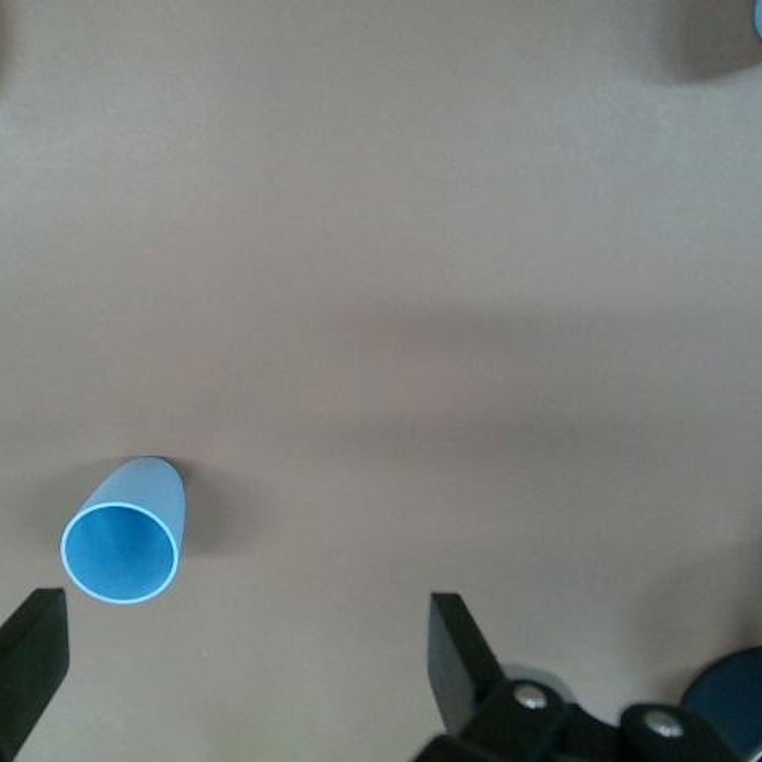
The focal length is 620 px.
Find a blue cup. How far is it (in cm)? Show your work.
Position in the image: (123, 538)
Edge pixels: (88, 592), (179, 476)
Apparent size = √((179 - 88)² + (592 - 476)²) = 147 px
True size ≈ 10.8 cm
Distance from the camera = focal length × true size / apparent size = 620 × 10.8 / 147 = 45.6 cm
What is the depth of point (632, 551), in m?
0.542
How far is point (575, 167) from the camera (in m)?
0.447
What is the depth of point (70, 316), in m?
0.470
